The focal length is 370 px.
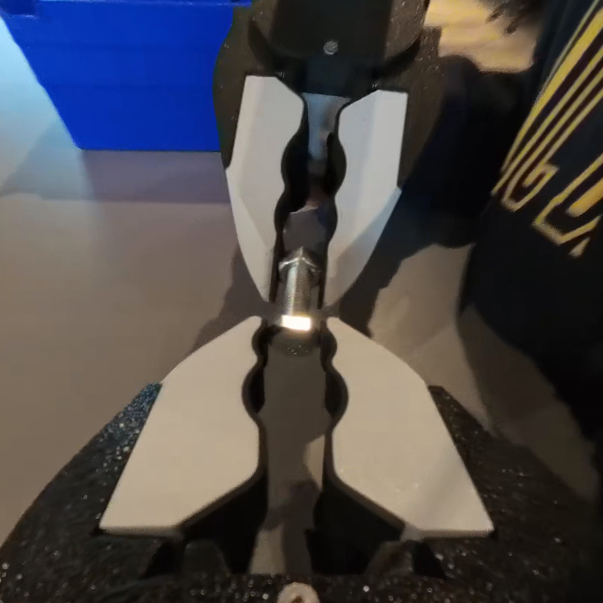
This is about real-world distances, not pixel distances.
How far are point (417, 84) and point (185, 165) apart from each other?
0.229 m

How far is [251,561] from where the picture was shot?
0.133 m

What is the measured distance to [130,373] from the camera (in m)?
0.191

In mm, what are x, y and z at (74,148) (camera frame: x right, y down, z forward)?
(-206, -134, 353)

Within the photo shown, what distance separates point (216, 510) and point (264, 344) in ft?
0.214

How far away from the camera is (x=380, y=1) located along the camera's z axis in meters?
0.171

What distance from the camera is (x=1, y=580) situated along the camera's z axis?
50mm

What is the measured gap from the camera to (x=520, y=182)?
189mm

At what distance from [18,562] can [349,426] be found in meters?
0.062

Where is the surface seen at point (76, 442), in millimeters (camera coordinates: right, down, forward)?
(-105, 67, 164)

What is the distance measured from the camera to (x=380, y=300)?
0.233 metres

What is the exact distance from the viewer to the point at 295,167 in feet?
0.600

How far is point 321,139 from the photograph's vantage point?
20.0 cm

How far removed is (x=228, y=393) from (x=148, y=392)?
20mm

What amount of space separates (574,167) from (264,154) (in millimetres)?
125

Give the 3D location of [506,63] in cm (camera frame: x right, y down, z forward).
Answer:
(138.1, -156.9, 277.9)

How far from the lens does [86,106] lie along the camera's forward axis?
1.049 feet
